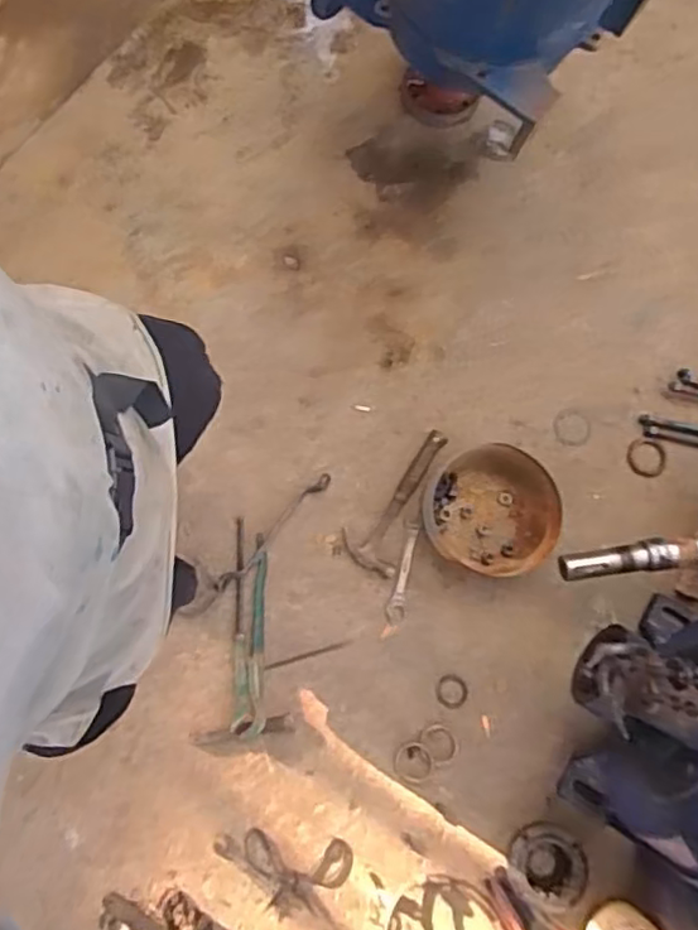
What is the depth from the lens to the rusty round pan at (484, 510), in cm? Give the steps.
Opposite edges: (422, 510), (563, 510)
Physical size across the line of sight ≈ 28.5 cm
Size in the image = 563 - 422 = 141 px
Focal length ≈ 730 px
Distance = focal length × physical size / size in the image = 730 × 28.5 / 141 = 147.6 cm
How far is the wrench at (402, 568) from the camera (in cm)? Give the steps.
Opposite edges: (417, 524), (390, 624)
Physical size across the line of sight ≈ 21.0 cm
Size in the image = √((417 - 390)² + (624 - 524)²) = 104 px
Distance = focal length × physical size / size in the image = 730 × 21.0 / 104 = 147.4 cm
